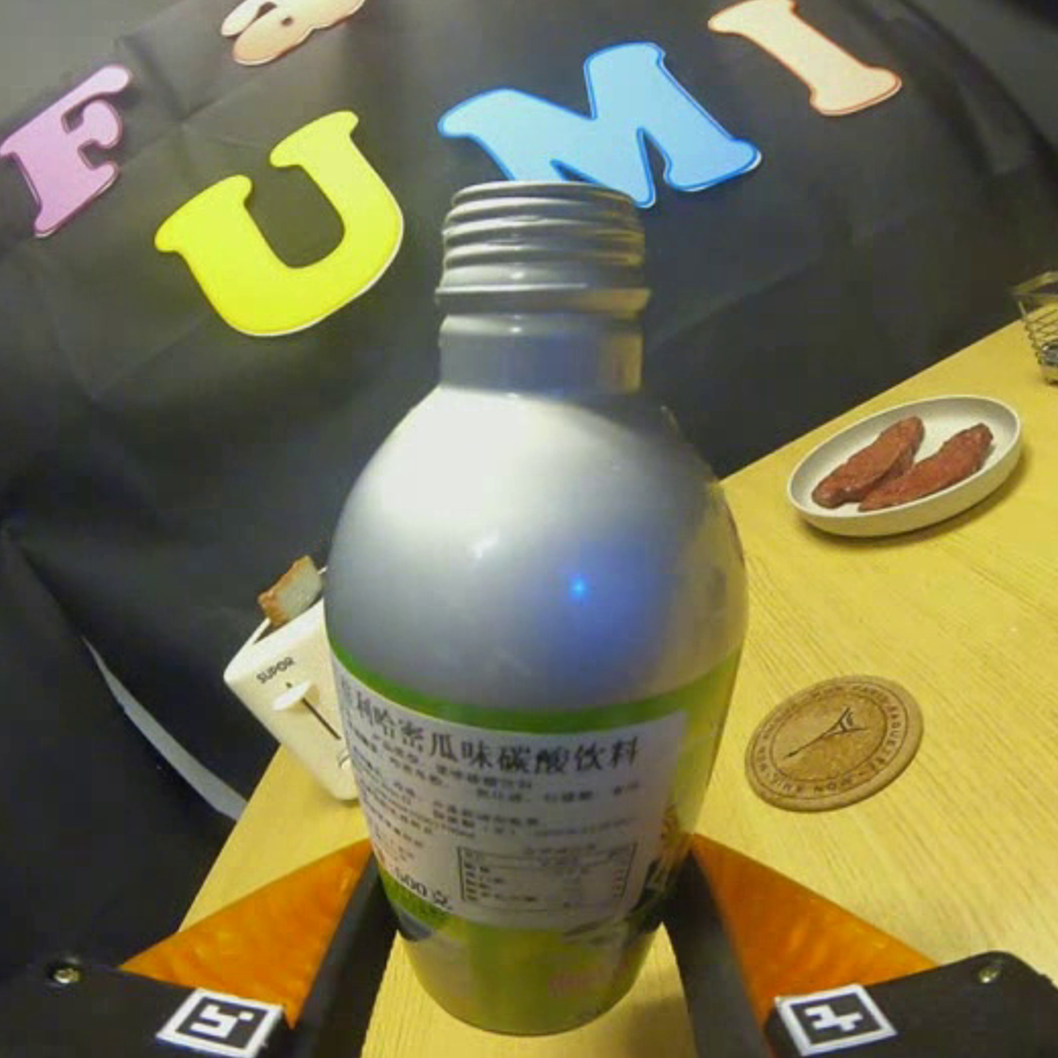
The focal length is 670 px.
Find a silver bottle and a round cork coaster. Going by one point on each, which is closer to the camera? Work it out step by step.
Silver bottle: at (536, 599), depth ≈ 7.3 cm
Round cork coaster: at (833, 743), depth ≈ 29.4 cm
Compare the depths: 7.3 < 29.4
Answer: silver bottle
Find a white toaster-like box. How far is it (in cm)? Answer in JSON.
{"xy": [291, 690], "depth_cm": 43.5}
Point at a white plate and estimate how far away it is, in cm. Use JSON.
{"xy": [841, 517], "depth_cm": 44.6}
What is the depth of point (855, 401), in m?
0.754
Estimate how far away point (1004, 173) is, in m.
0.612
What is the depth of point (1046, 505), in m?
0.352
